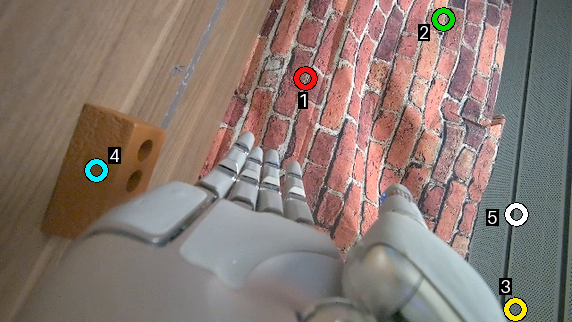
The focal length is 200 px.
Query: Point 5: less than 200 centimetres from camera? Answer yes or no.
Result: yes
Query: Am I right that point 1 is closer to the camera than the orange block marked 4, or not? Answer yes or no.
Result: no
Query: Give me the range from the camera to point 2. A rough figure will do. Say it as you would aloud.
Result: sixty-nine centimetres
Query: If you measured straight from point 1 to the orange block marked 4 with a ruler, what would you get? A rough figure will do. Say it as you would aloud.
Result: fifty-two centimetres
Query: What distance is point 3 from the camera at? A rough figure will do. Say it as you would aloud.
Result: ninety-eight centimetres
